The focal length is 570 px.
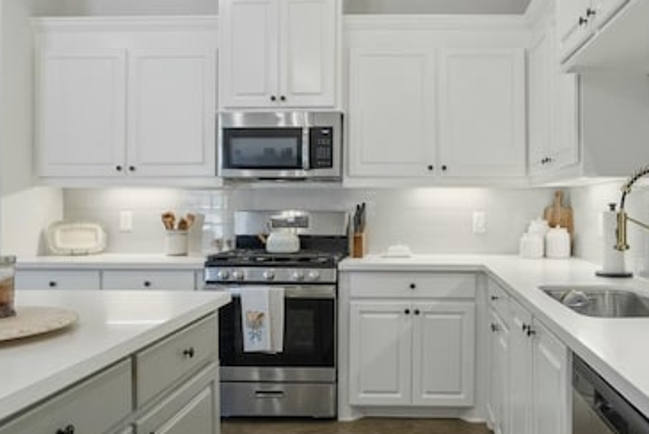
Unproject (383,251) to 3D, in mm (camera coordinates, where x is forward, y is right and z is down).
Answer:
(3720, 395, 228)

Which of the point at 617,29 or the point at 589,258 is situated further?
the point at 589,258

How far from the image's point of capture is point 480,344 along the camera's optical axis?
305 centimetres

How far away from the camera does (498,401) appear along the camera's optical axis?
256 centimetres

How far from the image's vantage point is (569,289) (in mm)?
2078

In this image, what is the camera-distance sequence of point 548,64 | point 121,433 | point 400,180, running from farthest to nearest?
point 400,180 > point 548,64 > point 121,433

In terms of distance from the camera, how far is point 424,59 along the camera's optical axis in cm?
338

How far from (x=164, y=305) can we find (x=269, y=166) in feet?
5.53

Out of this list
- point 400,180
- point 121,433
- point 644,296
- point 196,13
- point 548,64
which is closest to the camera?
point 121,433

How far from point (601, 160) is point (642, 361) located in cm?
147

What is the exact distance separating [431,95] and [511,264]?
3.66ft

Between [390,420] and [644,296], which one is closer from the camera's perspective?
[644,296]

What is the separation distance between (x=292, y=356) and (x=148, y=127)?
1.67 metres

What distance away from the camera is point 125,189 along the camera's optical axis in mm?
4087

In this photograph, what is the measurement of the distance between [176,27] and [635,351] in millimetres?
3337

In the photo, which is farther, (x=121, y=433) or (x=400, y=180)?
(x=400, y=180)

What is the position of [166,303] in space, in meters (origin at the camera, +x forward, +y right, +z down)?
(1.90, -0.48, 0.27)

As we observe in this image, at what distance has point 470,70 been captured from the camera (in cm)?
332

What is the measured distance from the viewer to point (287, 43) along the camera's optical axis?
135 inches

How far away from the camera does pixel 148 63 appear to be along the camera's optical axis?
3.73 m

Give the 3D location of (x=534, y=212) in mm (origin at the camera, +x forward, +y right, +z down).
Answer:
(3551, 1365, -29)

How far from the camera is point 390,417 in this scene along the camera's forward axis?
10.6ft

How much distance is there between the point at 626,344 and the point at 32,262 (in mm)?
3293
